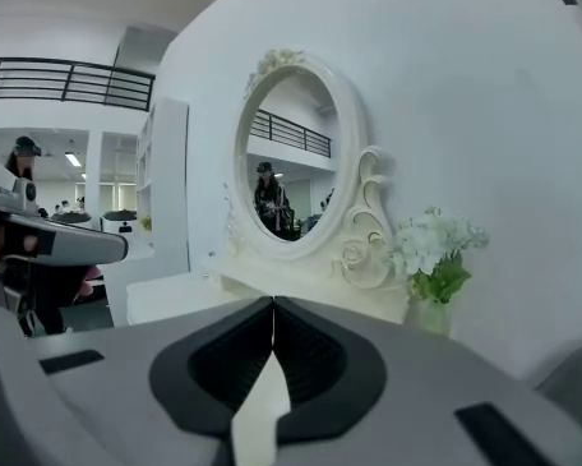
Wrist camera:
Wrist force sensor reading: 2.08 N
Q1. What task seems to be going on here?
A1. Someone wearing a headset seems to be operating or guiding a robot near a white dressing table.

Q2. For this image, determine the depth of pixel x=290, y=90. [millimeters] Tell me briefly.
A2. Roughly 537 mm.

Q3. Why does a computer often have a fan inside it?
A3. The fan moves air over the hot parts to keep them from overheating.

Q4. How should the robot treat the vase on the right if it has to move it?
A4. Grip it gently and keep it upright

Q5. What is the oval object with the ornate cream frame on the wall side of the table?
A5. A mirror

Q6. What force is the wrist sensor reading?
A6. 2.08 N

